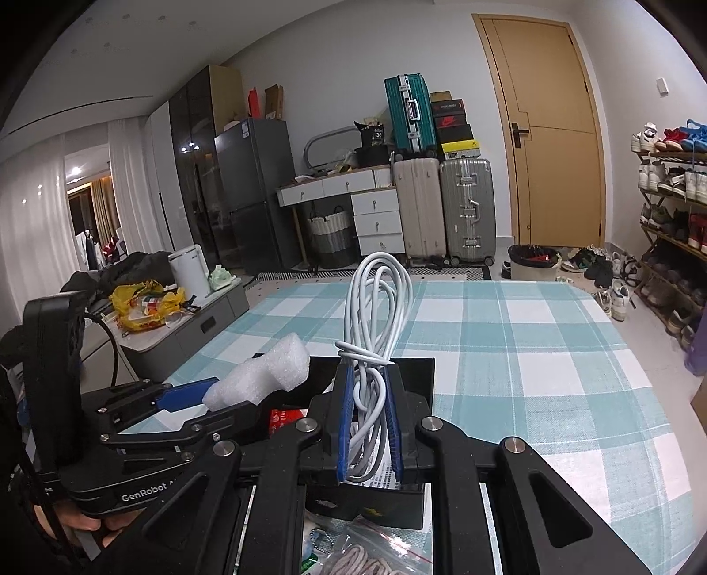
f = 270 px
[request] For this image, determine the depth of the foam block at <261, 372>.
[reply] 0.17m
[request] How far does the spot at pixel <493, 150> sit from the foam block at <261, 372>?
[reply] 2.32m
[request] Please tell me the depth of the spot at pixel <308, 148> as seen from the camera.
[reply] 2.15m
